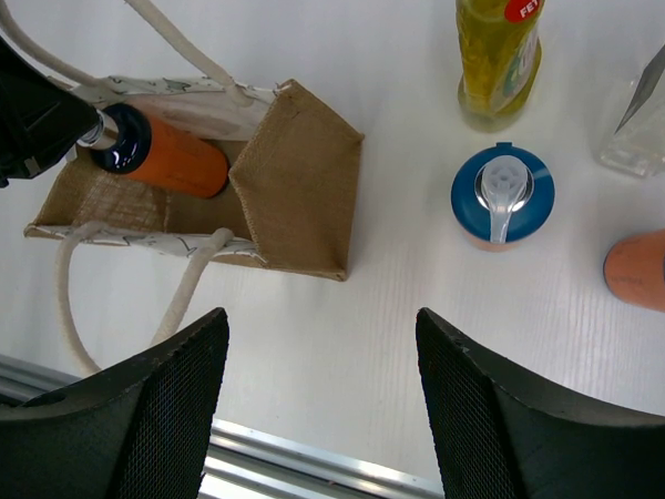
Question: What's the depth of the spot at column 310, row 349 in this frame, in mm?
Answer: 421

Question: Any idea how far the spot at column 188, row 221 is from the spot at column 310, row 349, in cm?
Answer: 19.2

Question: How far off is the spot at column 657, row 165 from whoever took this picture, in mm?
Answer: 303

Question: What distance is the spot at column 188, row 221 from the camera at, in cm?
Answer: 47.0

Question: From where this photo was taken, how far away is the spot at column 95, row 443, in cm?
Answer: 6.3

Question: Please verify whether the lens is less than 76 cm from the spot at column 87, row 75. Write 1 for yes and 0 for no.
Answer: 1

